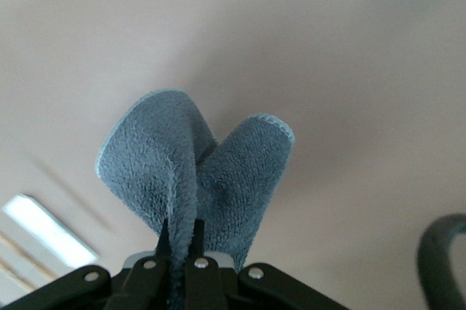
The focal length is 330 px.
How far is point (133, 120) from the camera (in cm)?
17.3
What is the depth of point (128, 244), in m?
0.723
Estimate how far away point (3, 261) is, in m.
0.883
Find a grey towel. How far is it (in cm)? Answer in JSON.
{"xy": [163, 162], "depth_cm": 16.0}
